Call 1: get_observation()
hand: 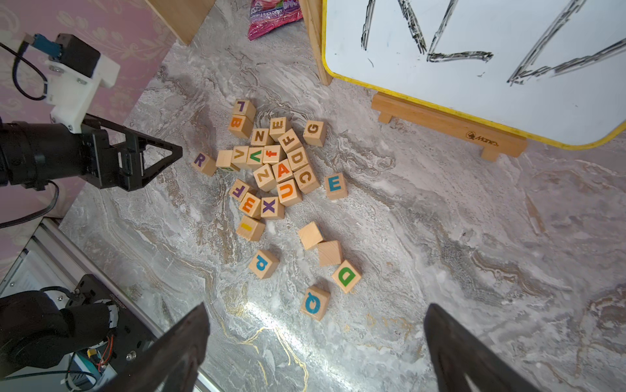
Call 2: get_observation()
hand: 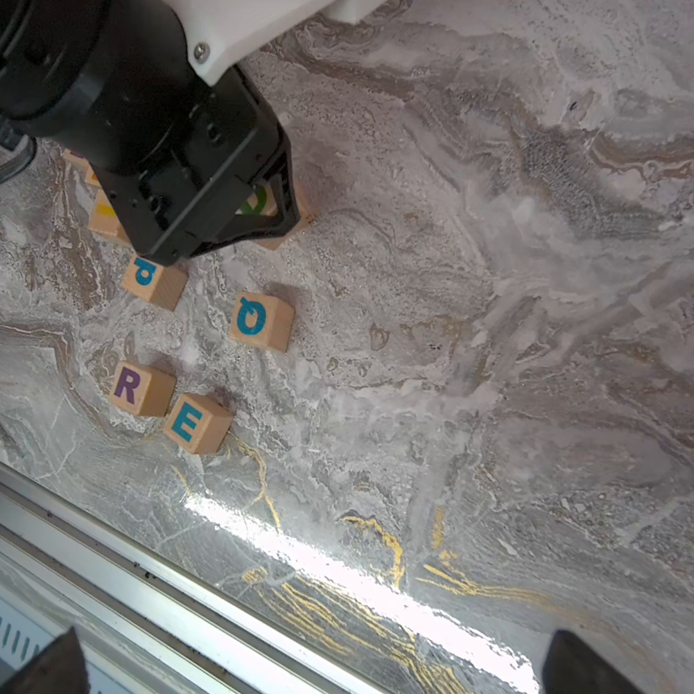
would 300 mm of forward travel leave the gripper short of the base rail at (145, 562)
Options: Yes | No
No
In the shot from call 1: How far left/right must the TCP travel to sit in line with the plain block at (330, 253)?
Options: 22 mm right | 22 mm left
22 mm right
